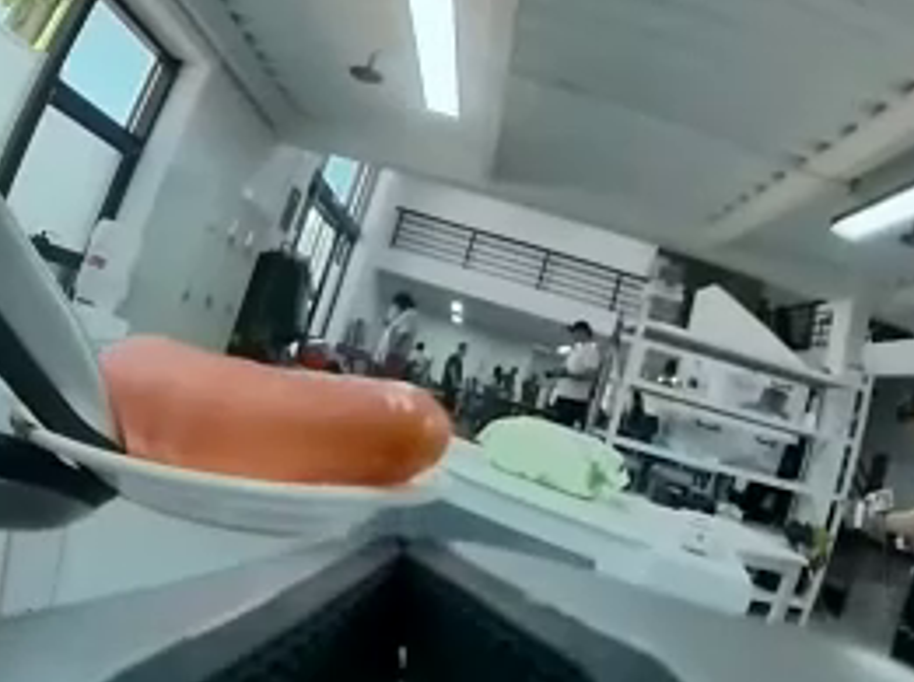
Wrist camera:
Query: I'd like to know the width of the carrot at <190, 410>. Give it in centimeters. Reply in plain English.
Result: The span of the carrot at <190, 410> from edge to edge is 2.3 centimeters.
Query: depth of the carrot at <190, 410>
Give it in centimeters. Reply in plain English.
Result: The depth of the carrot at <190, 410> is 11.0 centimeters.
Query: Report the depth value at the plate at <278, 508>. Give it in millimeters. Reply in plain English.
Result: From the viewpoint of this photo, the plate at <278, 508> is 100 millimeters away.
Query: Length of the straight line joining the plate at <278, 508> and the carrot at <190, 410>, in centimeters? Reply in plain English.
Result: The plate at <278, 508> and the carrot at <190, 410> sit about 2.9 centimeters from each other.
